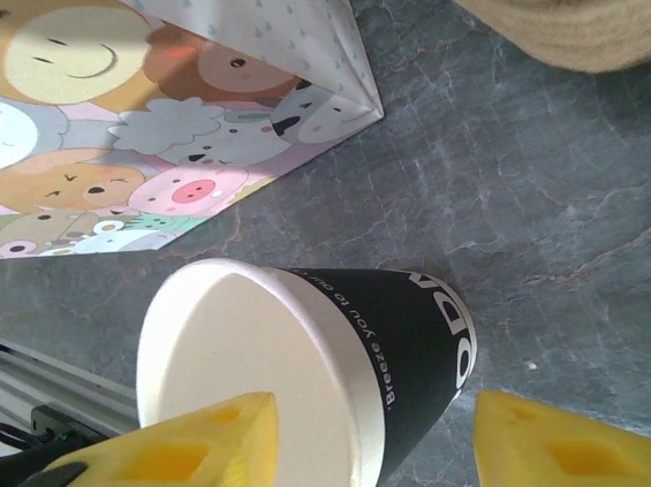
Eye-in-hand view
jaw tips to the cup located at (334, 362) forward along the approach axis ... 1.3 cm
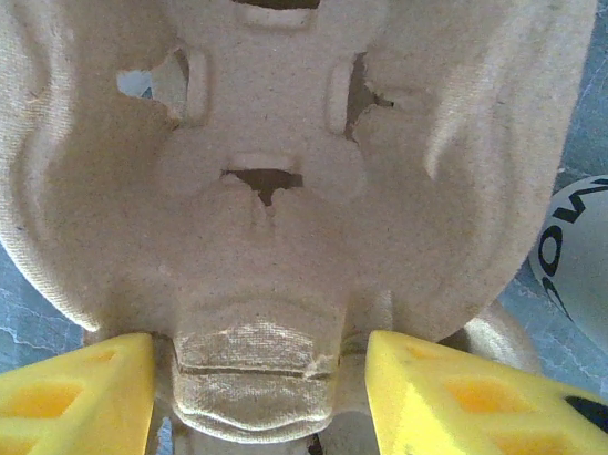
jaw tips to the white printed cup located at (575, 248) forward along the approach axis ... 5.6 cm
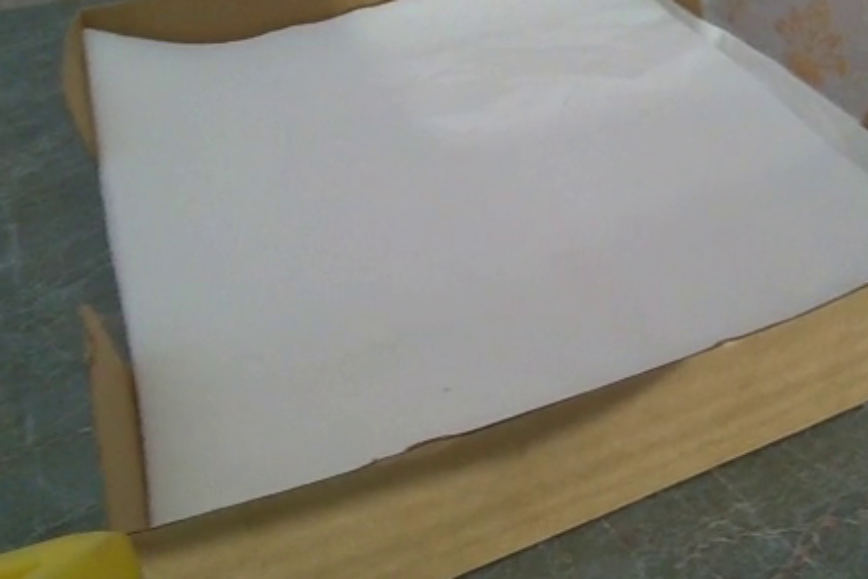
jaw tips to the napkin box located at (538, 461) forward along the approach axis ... 5.3 cm
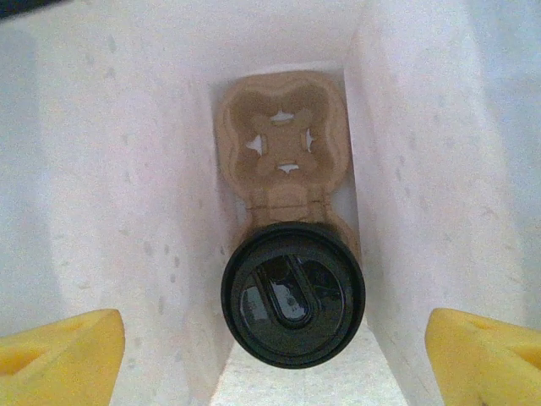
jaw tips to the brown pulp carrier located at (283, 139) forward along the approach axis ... 22.0 cm
